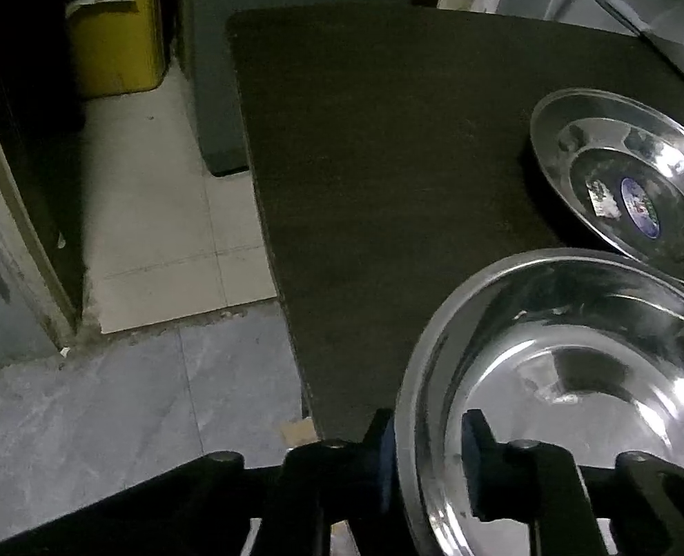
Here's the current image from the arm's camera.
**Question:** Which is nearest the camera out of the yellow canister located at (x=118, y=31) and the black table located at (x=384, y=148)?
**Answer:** black table

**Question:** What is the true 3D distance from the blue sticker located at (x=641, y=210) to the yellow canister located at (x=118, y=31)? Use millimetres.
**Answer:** 1476

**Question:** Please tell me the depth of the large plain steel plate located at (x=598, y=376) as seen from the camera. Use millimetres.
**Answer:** 183

